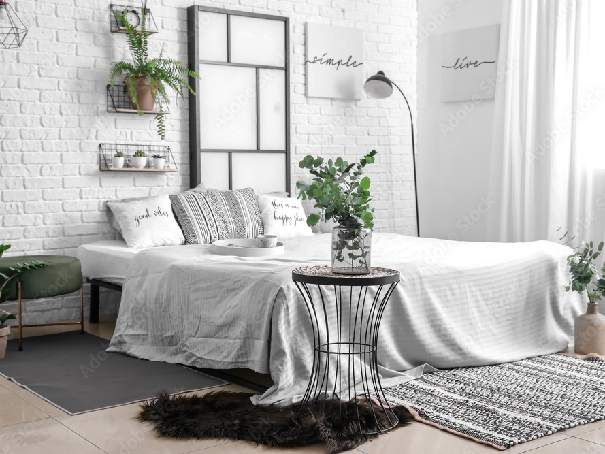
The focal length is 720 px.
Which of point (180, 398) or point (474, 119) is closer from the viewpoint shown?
point (180, 398)

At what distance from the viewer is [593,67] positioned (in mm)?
4846

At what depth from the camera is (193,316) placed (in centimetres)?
330

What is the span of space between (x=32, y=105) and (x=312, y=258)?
2082 mm

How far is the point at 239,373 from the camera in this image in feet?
10.5

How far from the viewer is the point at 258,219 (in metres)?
4.63

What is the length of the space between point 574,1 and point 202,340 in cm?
347

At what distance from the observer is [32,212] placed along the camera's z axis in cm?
434

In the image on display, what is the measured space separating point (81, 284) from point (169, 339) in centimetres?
85

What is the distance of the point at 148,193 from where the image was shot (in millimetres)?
4767

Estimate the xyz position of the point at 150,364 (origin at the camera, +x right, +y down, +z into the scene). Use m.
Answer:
(-0.73, 0.66, 3.44)

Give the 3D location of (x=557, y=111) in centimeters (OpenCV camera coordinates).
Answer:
(177, -80, 502)

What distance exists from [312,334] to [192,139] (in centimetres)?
235

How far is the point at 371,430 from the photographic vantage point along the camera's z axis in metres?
2.49

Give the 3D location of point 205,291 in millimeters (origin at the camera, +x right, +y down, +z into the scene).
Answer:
(-437, 292, 3240)

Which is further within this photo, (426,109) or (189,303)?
(426,109)

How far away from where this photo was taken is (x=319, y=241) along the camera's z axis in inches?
168

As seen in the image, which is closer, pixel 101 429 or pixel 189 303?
pixel 101 429

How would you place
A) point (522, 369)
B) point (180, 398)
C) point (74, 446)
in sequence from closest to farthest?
point (74, 446) < point (180, 398) < point (522, 369)

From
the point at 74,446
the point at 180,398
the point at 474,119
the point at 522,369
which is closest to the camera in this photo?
the point at 74,446

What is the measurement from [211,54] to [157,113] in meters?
0.61

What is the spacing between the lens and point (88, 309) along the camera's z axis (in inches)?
183

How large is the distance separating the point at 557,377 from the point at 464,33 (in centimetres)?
330
